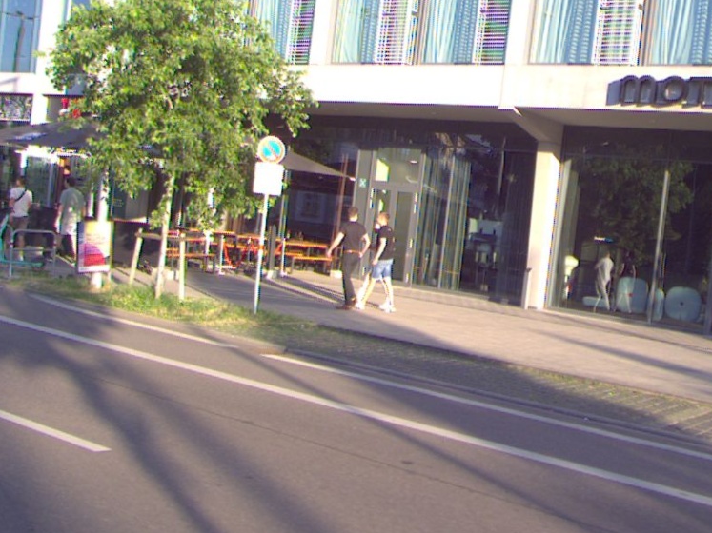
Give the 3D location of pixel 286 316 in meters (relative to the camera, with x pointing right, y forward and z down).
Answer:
(-1.11, 16.21, 0.81)

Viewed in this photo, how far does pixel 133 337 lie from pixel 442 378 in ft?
13.4

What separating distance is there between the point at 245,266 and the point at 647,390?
1603cm

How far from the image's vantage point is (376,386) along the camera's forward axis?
35.7 feet

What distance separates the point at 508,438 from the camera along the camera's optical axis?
8.56 metres

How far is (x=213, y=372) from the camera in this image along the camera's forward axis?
10.5 metres

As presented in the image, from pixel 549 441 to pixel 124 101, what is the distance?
9959 mm

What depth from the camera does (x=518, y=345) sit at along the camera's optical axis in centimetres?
1510

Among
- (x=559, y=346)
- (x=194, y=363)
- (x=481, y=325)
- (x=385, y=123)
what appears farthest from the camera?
(x=385, y=123)

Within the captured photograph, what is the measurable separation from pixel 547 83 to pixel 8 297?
422 inches

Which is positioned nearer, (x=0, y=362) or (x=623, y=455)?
(x=623, y=455)

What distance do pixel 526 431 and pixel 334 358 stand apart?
14.5ft

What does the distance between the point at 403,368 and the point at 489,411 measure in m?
2.60

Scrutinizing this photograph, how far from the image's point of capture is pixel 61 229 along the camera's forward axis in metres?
22.2

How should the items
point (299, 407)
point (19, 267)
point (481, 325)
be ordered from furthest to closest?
point (19, 267) → point (481, 325) → point (299, 407)

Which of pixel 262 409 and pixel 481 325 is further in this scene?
pixel 481 325

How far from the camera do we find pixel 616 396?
1148 centimetres

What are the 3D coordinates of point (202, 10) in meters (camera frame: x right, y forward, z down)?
(-2.32, 15.41, -3.86)

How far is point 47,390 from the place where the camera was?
8.44 m

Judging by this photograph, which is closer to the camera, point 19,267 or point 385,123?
point 19,267

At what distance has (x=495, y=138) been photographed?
22.7m

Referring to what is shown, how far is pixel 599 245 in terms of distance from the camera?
30.8 meters

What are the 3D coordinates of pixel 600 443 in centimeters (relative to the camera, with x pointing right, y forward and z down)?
(235, 873, 163)
